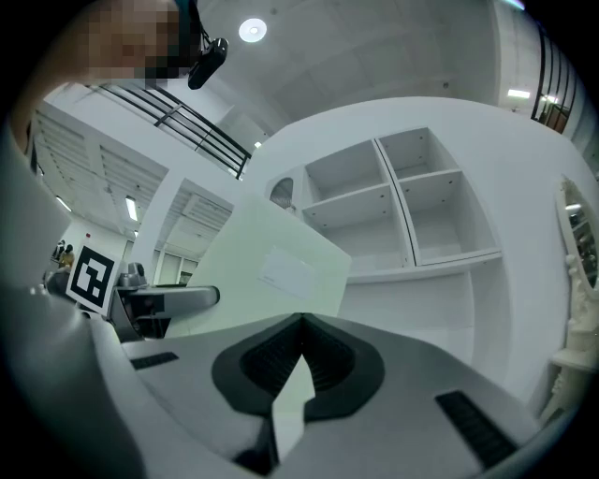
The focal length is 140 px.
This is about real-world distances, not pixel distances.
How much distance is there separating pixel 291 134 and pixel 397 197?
1.919m

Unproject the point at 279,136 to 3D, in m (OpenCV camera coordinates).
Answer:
(-0.345, -1.680, 1.967)

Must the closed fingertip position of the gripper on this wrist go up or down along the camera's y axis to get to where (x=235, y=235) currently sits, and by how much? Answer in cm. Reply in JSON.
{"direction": "up", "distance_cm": 6.0}

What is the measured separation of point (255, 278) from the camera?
18.4 cm

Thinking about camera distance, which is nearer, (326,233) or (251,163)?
(326,233)

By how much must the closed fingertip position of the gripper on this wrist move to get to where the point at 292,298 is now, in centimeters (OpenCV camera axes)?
(-0.5, 3.3, 9.2)

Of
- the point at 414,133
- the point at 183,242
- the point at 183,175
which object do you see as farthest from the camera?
the point at 183,242

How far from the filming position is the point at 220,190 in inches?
68.76

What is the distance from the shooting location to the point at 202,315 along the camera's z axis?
0.446 ft

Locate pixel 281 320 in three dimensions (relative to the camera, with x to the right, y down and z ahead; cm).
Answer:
(-1.4, 5.8, 9.4)

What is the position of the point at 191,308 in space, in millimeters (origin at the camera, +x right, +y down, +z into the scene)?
(-123, 77, 127)

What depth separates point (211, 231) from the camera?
3043 mm

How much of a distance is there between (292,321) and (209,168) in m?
2.210

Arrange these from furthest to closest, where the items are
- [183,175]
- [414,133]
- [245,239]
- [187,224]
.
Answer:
[187,224] → [183,175] → [414,133] → [245,239]

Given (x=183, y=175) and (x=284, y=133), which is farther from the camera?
(x=284, y=133)

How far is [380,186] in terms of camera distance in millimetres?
478

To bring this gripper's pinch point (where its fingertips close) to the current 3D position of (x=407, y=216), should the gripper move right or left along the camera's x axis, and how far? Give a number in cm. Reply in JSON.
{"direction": "right", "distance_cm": 35.0}

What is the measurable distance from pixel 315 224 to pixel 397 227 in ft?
1.304

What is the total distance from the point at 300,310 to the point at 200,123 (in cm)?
309.2

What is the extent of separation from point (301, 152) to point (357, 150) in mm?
883

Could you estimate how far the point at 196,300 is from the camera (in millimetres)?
131

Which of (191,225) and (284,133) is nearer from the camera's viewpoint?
(284,133)

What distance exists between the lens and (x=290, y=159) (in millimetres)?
1409

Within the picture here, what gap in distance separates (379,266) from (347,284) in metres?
0.174

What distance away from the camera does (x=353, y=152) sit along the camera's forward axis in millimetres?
660

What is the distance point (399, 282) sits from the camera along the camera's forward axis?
20.81 inches

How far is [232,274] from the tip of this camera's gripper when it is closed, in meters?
0.105
